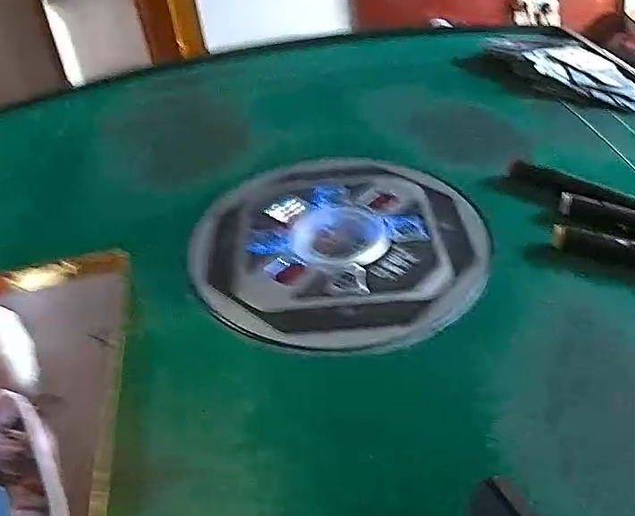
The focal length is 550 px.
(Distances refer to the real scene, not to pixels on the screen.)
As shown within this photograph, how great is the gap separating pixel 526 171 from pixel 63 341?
1.100 ft

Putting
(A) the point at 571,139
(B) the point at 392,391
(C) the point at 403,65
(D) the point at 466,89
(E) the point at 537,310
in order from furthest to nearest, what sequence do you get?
(C) the point at 403,65, (D) the point at 466,89, (A) the point at 571,139, (E) the point at 537,310, (B) the point at 392,391

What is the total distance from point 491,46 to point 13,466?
60.1cm

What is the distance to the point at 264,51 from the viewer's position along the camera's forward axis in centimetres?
65.5

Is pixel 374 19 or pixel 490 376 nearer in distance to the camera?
pixel 490 376

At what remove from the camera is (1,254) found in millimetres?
377

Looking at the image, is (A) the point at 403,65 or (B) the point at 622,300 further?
(A) the point at 403,65

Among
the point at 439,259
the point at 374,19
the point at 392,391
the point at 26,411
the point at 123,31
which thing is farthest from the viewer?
the point at 374,19

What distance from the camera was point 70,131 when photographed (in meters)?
0.543

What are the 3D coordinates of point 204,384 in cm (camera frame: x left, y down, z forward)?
(5.7, 6.4, 26.9)

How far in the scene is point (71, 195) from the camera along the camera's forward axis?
17.04 inches

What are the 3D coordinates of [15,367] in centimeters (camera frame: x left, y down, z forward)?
(15.8, 5.6, 25.4)

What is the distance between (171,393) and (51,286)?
0.328 feet

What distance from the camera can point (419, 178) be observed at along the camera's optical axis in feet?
1.312

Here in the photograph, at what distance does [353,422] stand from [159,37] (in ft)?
4.845

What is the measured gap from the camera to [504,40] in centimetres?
60.7

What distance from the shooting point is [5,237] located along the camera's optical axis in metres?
0.396

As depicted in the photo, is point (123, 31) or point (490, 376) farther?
point (123, 31)

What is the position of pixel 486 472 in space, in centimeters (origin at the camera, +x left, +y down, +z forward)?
(-7.7, 9.1, 22.0)

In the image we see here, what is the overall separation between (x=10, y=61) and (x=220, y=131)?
55.21 inches

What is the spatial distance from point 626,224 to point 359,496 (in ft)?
0.840

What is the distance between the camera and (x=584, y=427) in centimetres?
23.2

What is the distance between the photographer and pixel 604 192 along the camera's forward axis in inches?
13.88
